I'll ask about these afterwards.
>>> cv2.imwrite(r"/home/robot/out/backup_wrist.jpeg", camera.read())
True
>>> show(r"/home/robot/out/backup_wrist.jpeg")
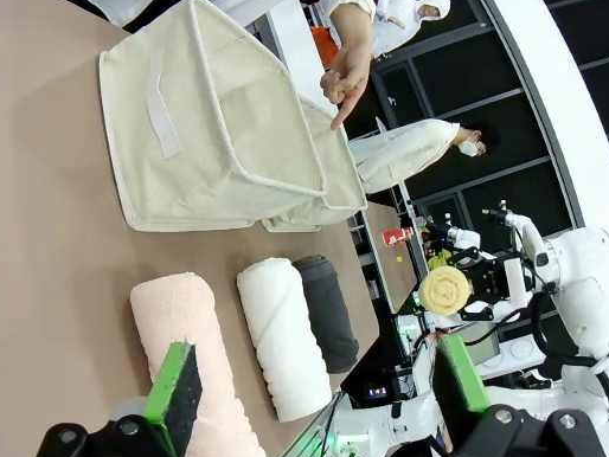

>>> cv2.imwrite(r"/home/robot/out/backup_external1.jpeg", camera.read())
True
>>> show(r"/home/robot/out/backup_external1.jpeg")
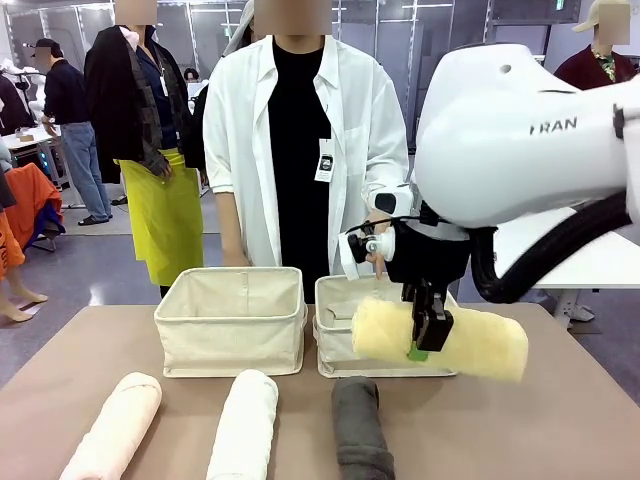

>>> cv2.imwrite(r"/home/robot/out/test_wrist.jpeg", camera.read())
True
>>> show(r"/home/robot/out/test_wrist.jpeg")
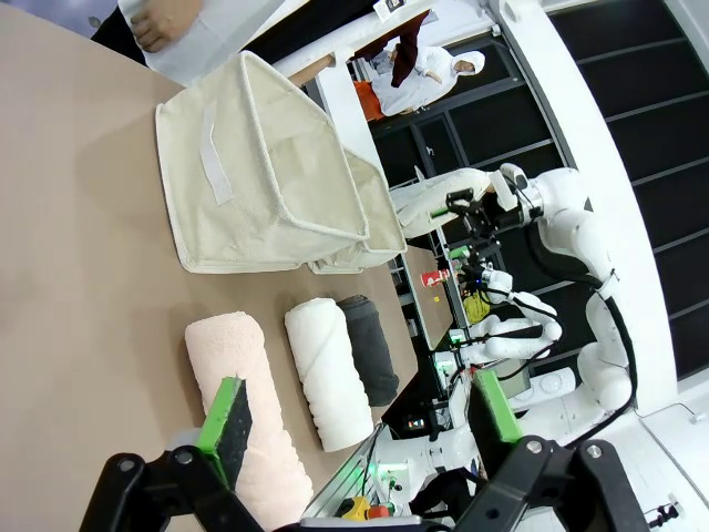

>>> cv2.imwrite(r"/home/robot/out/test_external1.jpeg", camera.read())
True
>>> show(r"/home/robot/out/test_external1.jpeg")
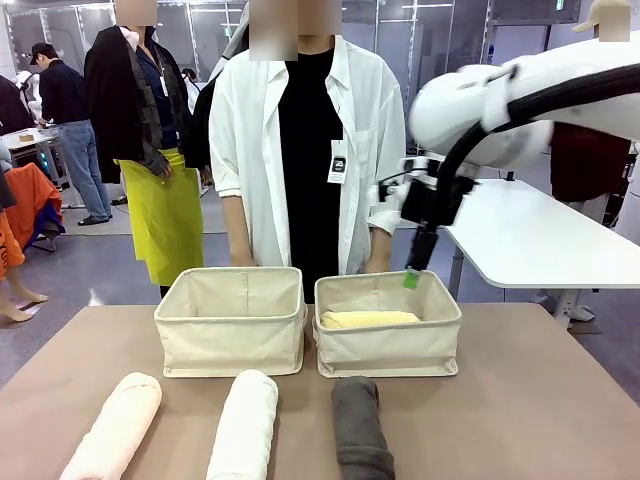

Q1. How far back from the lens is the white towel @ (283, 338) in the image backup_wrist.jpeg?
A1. About 52.8 centimetres.

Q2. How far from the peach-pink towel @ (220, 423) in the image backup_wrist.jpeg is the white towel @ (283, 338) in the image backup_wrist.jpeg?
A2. Roughly 19.7 centimetres.

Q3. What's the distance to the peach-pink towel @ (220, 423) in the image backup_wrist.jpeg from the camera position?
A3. It's about 33.8 centimetres away.

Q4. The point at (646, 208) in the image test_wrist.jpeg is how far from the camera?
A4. About 330.6 centimetres.

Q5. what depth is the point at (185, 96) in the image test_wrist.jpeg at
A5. 41.1 centimetres from the camera.

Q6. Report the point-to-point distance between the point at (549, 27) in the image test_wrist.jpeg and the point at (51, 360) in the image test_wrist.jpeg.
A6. Estimated: 477.3 centimetres.

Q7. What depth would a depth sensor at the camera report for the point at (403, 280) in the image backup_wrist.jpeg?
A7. That's 243.9 centimetres.

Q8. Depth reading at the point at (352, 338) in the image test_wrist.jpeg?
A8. Roughly 69.9 centimetres from the viewpoint.

